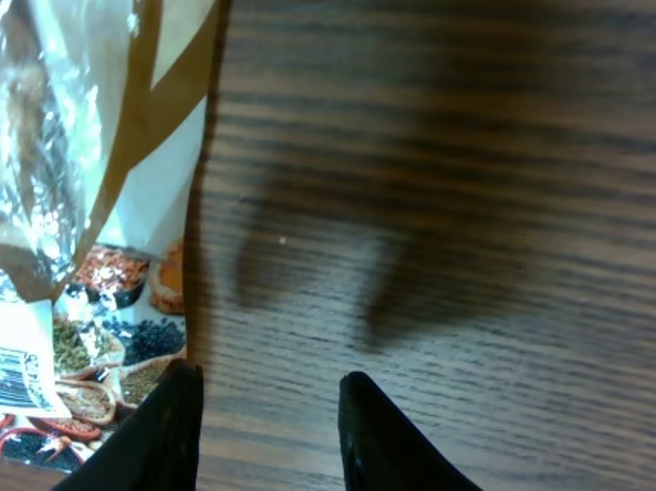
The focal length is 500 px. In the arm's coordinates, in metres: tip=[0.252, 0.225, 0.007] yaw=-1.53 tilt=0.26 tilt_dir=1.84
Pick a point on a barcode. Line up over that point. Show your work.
Barcode: at (5, 369)
Going straight down, the gripper lands at: (291, 340)
Error right in the picture ≈ -0.063 m
Error up in the picture ≈ -0.010 m
Picture right, in the arm's axes = (cos(yaw), sin(yaw)) = (cos(-1.53), sin(-1.53)) = (0.041, -0.999)
Picture up, in the arm's axes = (-sin(yaw), cos(yaw)) = (0.999, 0.041)
Move = error right · picture right + error up · picture up = -0.063 · (0.041, -0.999) + (-0.010) · (0.999, 0.041) = (-0.013, 0.063) m
Target = tip + move = (0.252, 0.225) + (-0.013, 0.063) = (0.239, 0.288) m
Length of the move = √((-0.013)² + 0.063²) = 0.064 m
Lined up before moving (within 0.02 m)? 0.064 ≥ 0.02, so no
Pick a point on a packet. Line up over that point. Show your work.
Packet: at (0, 60)
Going straight down, the gripper lands at: (291, 340)
Error right in the picture ≈ -0.052 m
Error up in the picture ≈ 0.058 m
Picture right, in the arm's axes = (cos(yaw), sin(yaw)) = (cos(-1.53), sin(-1.53)) = (0.041, -0.999)
Picture up, in the arm's axes = (-sin(yaw), cos(yaw)) = (0.999, 0.041)
Move = error right · picture right + error up · picture up = -0.052 · (0.041, -0.999) + 0.058 · (0.999, 0.041) = (0.056, 0.054) m
Target = tip + move = (0.252, 0.225) + (0.056, 0.054) = (0.308, 0.279) m
Length of the move = √(0.056² + 0.054²) = 0.078 m
Lined up before moving (within 0.02 m)? 0.078 ≥ 0.02, so no
